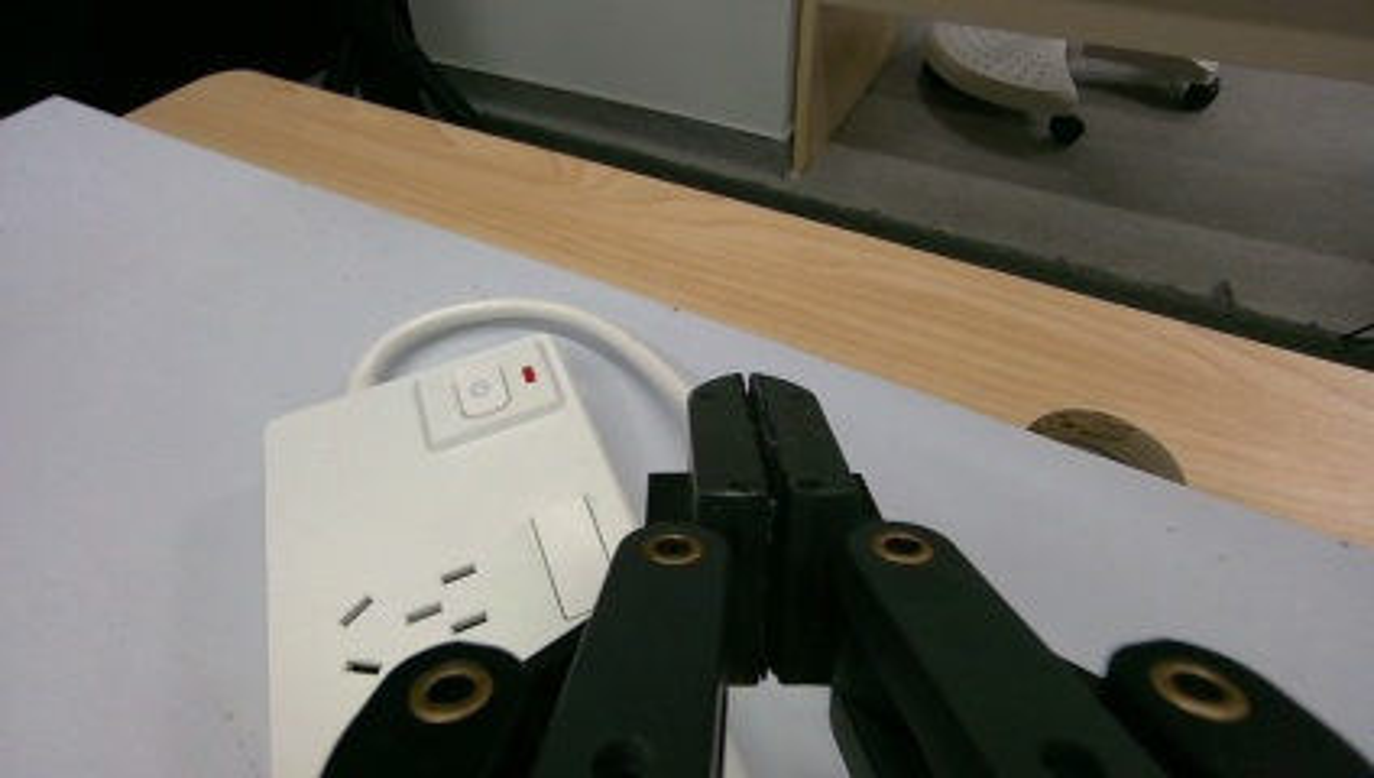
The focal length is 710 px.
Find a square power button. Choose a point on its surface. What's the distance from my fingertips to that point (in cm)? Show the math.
Where the fingertips would meet: pixel (741, 429), depth ≈ 11.2 cm
Square power button: pixel (487, 393), depth ≈ 19.6 cm
Forward = object depth - fingertip depth = 19.6 - 11.2 = 8.4 cm
Right of the fingertips ≈ -6.4 cm
Down from the fingertips ≈ -0.5 cm
Distance = √(forward² + right² + down²) = √(8.4² + (-6.4)² + (-0.5)²) = 10.6 cm
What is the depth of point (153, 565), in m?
0.197
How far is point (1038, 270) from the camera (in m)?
1.199
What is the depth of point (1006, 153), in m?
1.447
